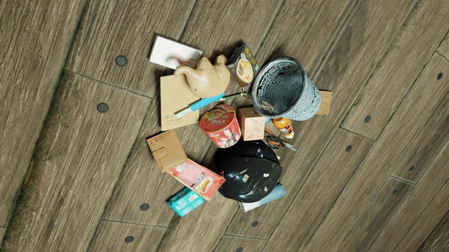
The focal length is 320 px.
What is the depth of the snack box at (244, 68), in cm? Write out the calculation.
Edge pixels: (233, 51), (252, 83)
Physical size ≈ 12.6 cm
Size in pixels = sqrt((252 - 233)^2 + (83 - 51)^2) = 37 px
Distance from the camera = focal length * physical size / size in pixels = 320 * 12.6 / 37 = 109.0 cm
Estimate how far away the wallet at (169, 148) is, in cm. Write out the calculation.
Edge pixels: (160, 133), (175, 166)
Physical size ≈ 12.9 cm
Size in pixels = sqrt((175 - 160)^2 + (166 - 133)^2) = 36 px
Distance from the camera = focal length * physical size / size in pixels = 320 * 12.9 / 36 = 114.7 cm
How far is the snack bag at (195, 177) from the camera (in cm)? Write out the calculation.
Edge pixels: (171, 168), (212, 196)
Physical size ≈ 18.5 cm
Size in pixels = sqrt((212 - 171)^2 + (196 - 168)^2) = 50 px
Distance from the camera = focal length * physical size / size in pixels = 320 * 18.5 / 50 = 118.4 cm
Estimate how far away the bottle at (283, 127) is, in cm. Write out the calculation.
Edge pixels: (273, 118), (292, 138)
Physical size ≈ 11.4 cm
Size in pixels = sqrt((292 - 273)^2 + (138 - 118)^2) = 28 px
Distance from the camera = focal length * physical size / size in pixels = 320 * 11.4 / 28 = 130.3 cm
